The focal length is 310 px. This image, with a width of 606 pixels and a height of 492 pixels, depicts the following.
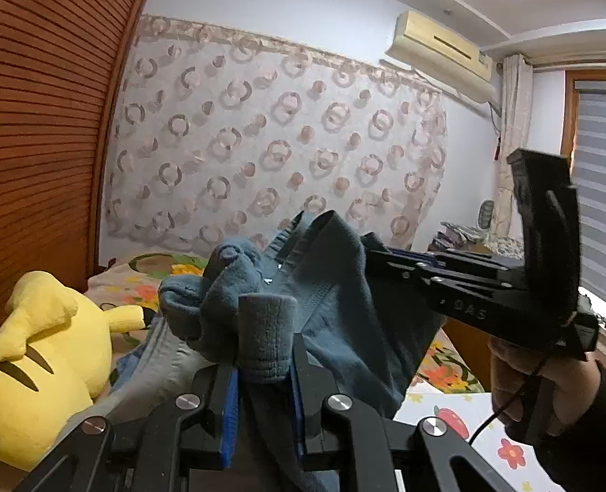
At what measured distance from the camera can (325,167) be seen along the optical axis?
6.360 feet

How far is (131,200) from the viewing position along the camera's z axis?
1781 millimetres

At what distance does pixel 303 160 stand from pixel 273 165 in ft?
0.62

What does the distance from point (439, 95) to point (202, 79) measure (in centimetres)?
161.2

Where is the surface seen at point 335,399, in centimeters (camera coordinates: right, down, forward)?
(1.0, 4.1, 7.7)

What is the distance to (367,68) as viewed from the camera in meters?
1.80

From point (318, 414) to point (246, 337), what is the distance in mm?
34

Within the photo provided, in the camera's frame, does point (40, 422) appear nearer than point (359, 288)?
No

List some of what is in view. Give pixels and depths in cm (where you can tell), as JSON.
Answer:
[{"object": "blue-grey pants", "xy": [322, 302]}, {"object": "yellow plush toy", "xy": [36, 373], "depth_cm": 28.1}, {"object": "patterned curtain", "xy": [272, 131], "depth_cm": 182.4}]

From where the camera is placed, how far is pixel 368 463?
5.4 centimetres

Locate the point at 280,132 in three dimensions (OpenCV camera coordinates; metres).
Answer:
(-0.123, -0.702, 1.836)

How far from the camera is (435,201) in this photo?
211.6cm

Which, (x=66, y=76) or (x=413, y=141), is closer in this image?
(x=66, y=76)

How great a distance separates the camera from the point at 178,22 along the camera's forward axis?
1.50 meters

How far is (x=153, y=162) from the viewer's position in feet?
5.73

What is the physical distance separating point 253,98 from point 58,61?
1.41 metres

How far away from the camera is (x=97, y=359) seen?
0.42 m

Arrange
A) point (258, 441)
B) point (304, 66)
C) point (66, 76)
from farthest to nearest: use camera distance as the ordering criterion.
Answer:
point (304, 66)
point (66, 76)
point (258, 441)
